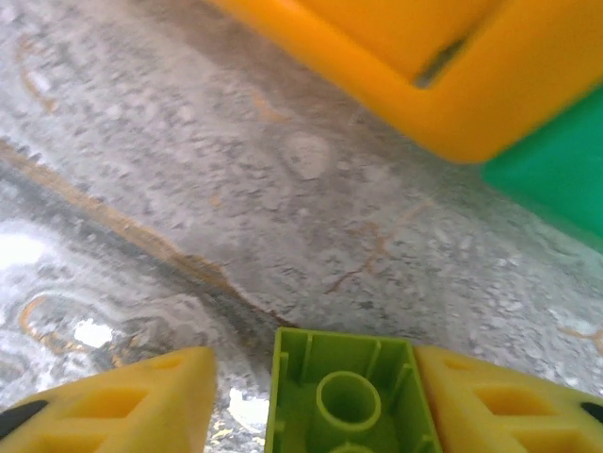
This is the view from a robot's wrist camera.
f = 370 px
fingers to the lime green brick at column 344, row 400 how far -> 0.6 in
